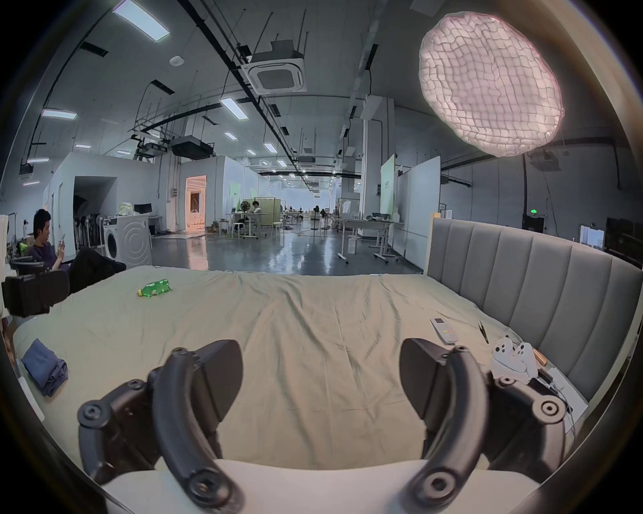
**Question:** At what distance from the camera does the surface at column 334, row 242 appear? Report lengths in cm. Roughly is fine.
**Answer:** Roughly 506 cm from the viewpoint.

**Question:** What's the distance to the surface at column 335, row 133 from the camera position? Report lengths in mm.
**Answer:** Roughly 6576 mm from the viewpoint.

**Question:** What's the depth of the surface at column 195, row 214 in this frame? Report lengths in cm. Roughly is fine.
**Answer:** It's about 625 cm away.

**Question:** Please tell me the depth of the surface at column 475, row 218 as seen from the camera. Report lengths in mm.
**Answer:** 6678 mm, roughly.

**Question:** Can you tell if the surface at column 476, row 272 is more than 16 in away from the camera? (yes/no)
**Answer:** Yes.

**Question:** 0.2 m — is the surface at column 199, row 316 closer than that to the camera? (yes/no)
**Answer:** No.

